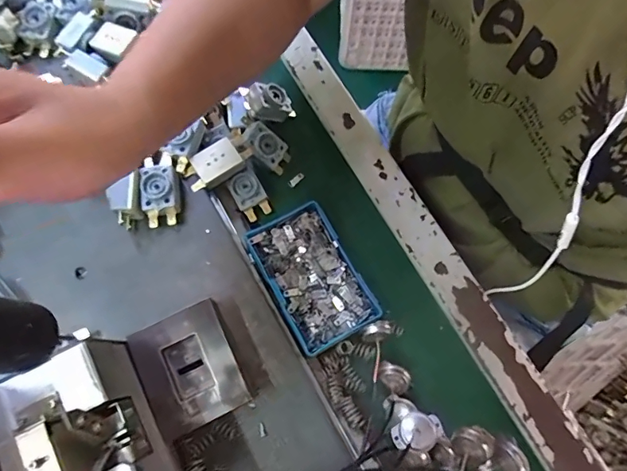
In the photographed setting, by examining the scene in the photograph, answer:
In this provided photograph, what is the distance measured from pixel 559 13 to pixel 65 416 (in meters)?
0.343

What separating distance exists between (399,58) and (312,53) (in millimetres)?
848

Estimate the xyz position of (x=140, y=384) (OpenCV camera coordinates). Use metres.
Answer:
(-0.124, 0.107, 0.319)

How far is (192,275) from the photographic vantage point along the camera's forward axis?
0.360 metres

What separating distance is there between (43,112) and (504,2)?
0.246 meters

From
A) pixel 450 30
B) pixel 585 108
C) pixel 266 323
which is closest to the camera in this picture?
pixel 585 108

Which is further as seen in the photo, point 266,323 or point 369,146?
point 369,146

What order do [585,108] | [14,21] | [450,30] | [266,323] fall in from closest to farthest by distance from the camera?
1. [585,108]
2. [450,30]
3. [266,323]
4. [14,21]

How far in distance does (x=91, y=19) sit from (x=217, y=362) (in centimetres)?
31.6

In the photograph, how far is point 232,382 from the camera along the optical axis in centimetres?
31.4

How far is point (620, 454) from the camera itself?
0.594 metres

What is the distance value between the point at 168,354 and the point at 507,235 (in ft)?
0.977

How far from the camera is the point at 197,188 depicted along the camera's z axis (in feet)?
1.240

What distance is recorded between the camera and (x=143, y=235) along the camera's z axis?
36.1cm

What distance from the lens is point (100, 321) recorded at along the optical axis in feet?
1.157

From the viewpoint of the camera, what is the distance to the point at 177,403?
313mm

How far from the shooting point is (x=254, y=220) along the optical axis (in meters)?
0.403

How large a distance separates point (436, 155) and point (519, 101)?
133 mm

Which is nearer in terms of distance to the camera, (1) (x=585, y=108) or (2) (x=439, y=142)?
(1) (x=585, y=108)

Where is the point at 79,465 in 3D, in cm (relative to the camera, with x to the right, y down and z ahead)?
(-12.4, 12.2, 23.7)

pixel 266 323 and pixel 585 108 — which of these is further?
pixel 266 323

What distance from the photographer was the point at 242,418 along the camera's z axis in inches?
12.83

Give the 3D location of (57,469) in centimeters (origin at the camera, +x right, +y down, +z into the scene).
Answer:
(-13.1, 11.9, 22.8)
